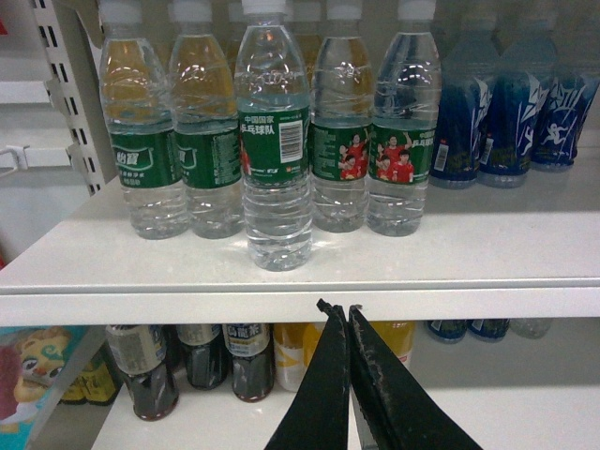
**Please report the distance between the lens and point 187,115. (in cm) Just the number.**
34.1

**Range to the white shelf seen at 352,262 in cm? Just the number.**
36.6

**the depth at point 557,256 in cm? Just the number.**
37.3

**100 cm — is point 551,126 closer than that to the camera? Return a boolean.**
true

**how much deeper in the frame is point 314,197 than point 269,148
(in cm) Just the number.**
11.7

